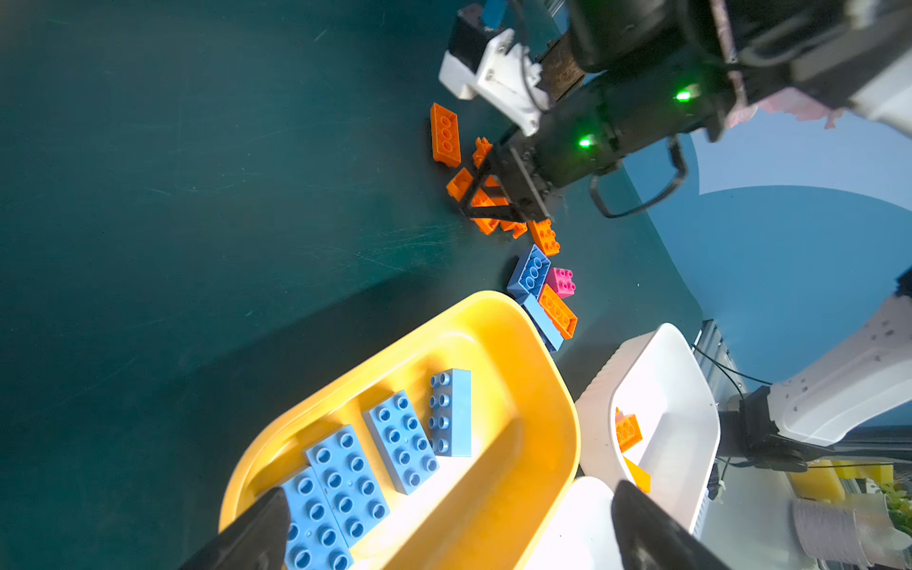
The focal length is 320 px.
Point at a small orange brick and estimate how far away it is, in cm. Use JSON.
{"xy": [444, 123], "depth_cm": 36.0}
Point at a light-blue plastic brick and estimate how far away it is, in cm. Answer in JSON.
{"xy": [397, 432], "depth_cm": 23.4}
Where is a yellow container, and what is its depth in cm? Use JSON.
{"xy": [473, 519], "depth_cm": 26.9}
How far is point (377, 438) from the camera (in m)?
0.237
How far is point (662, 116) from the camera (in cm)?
18.9
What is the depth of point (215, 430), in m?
0.196
